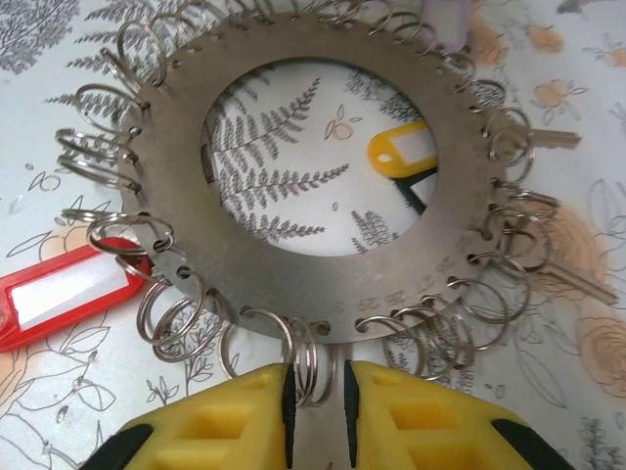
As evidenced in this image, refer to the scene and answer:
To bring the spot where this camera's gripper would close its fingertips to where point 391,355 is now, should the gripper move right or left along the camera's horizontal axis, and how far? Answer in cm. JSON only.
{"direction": "right", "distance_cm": 2.2}

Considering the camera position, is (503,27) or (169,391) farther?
(503,27)

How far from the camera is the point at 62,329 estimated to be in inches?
4.27

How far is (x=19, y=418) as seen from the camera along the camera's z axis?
0.327 feet

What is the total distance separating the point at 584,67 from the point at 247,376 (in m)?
0.213

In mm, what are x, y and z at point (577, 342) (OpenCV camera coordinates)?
(89, 37, 129)

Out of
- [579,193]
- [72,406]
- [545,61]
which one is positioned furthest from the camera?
[545,61]

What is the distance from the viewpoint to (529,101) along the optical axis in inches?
6.74

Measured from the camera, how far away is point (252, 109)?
5.85 inches

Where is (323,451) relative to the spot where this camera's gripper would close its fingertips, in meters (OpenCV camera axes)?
(0.001, 0.025, 0.013)

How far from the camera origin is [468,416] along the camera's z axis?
0.063 metres

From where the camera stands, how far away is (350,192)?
0.140 metres

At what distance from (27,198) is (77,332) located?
49 mm

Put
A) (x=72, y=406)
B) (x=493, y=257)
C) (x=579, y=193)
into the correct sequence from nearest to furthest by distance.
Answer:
(x=72, y=406)
(x=493, y=257)
(x=579, y=193)

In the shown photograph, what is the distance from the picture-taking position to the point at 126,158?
0.427 feet

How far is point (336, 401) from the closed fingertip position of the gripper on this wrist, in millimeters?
23

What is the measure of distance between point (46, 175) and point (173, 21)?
0.085 m

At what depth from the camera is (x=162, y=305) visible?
0.116 meters

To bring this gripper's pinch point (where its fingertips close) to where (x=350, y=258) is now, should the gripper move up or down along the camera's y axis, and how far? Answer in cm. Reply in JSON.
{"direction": "up", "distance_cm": 2.8}

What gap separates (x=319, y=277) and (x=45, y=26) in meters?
0.148

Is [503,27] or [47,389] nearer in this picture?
[47,389]

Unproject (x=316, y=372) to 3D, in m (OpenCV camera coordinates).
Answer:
(0.000, 0.041, 0.113)

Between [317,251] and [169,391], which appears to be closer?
[169,391]

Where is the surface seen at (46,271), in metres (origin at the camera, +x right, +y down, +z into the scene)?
(-0.080, 0.011, 0.112)

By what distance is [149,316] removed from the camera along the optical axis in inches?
4.48

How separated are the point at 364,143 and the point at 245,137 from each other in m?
0.046

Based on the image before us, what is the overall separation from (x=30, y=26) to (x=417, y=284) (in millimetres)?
178
